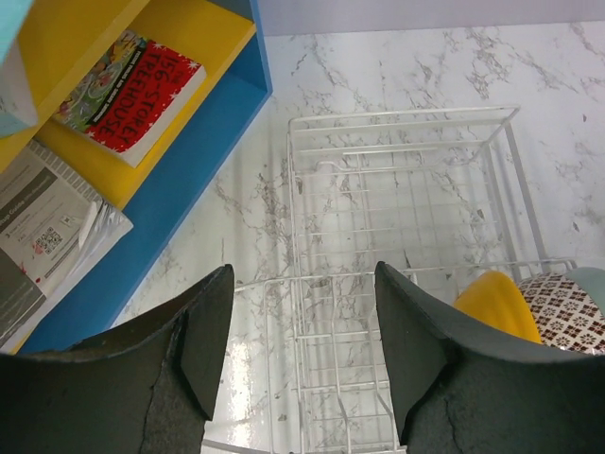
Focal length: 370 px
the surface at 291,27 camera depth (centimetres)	58.4
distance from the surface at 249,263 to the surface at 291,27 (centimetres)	37.9
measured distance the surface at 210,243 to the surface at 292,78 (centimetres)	28.5
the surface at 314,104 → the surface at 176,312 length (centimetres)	51.3
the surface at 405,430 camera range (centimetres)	10.4
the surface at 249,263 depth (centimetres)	49.5
